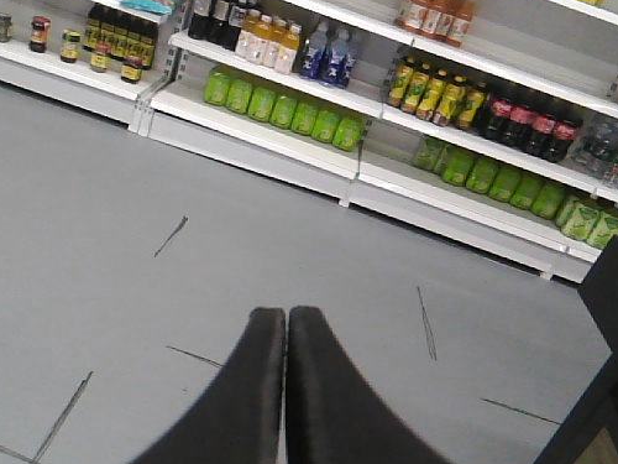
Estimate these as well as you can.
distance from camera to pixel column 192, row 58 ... 2.82 m.
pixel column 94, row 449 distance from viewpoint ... 1.21 m.
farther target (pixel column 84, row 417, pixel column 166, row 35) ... Pixel column 166, row 35.
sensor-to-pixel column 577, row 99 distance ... 2.44 m.
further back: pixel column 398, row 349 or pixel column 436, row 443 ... Pixel column 398, row 349.
